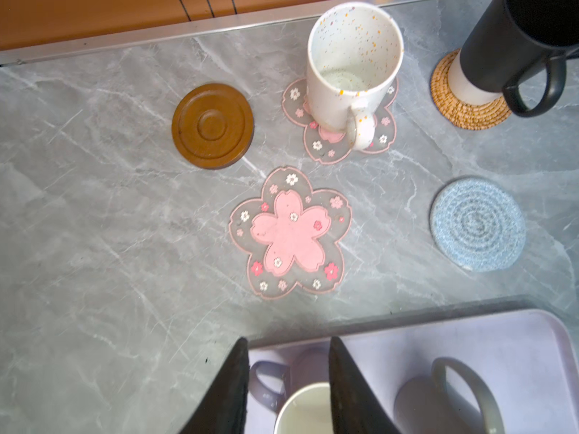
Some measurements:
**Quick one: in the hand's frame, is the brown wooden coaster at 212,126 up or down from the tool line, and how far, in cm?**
3.9 centimeters up.

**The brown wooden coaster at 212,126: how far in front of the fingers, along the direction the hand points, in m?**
About 0.280 meters.

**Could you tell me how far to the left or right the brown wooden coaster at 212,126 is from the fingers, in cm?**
9.7 centimeters left.

